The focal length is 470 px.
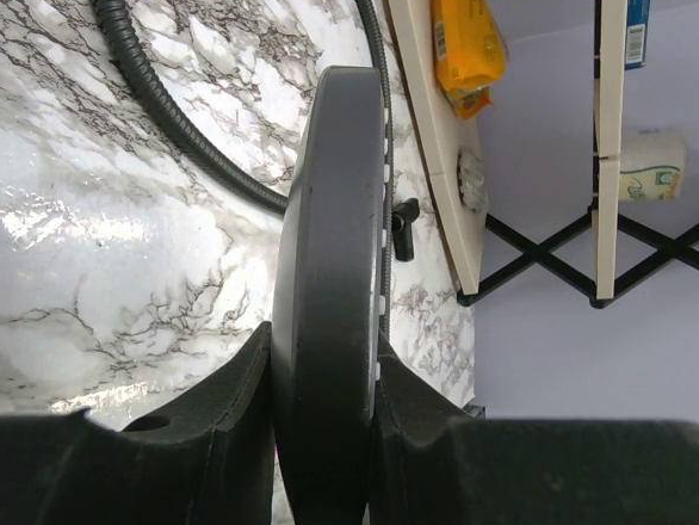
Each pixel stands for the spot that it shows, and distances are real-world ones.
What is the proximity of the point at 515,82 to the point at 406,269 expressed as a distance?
1.858 feet

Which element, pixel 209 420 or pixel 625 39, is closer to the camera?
pixel 209 420

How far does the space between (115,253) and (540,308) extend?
0.854 meters

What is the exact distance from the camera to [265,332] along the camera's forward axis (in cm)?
13.6

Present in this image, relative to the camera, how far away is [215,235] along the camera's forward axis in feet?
0.933

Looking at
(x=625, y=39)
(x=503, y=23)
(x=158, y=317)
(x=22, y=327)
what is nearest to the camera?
(x=22, y=327)

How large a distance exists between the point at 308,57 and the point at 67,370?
0.293 m

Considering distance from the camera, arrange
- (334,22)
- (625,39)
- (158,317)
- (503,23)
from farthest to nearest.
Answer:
(503,23) > (625,39) > (334,22) > (158,317)

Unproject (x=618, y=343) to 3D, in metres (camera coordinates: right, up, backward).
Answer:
(0.496, -0.149, -0.855)

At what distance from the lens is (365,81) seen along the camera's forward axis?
0.304 ft

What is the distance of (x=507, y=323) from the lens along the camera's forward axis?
3.088 ft

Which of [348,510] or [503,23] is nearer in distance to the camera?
[348,510]

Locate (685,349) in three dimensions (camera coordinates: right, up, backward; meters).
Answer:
(0.585, -0.151, -0.808)

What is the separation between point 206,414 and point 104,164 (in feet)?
0.596

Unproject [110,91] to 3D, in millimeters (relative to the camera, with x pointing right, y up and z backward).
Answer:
(-114, 81, -222)

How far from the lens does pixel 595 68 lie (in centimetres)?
52.3

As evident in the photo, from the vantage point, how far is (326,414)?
0.078 m

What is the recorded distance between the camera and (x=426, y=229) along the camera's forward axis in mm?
648

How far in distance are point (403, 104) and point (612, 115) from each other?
232 millimetres

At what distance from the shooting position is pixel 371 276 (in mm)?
76

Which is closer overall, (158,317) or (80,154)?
(80,154)

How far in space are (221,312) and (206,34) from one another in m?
0.167

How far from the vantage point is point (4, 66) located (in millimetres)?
181
